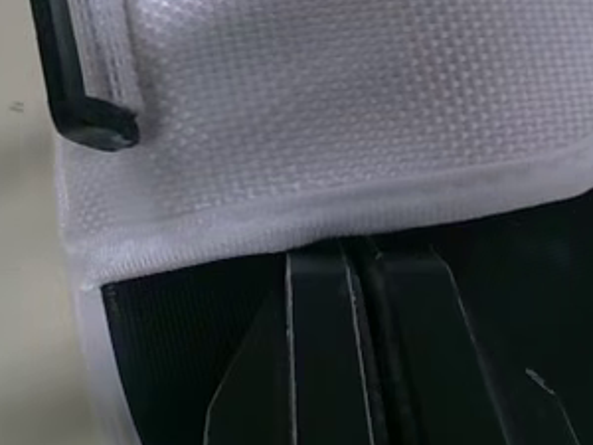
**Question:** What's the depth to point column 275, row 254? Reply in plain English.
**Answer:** Looks like 10.2 centimetres.

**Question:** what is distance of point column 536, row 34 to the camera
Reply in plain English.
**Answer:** 9.9 centimetres from the camera.

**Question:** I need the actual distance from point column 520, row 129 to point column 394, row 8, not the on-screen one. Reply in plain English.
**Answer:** approx 2.2 centimetres

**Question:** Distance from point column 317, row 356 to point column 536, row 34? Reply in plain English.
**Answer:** Around 5.5 centimetres, point to point.

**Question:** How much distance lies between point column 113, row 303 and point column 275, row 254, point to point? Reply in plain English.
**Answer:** Estimated: 2.4 centimetres.

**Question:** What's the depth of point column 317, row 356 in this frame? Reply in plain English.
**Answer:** 7.1 centimetres from the camera.

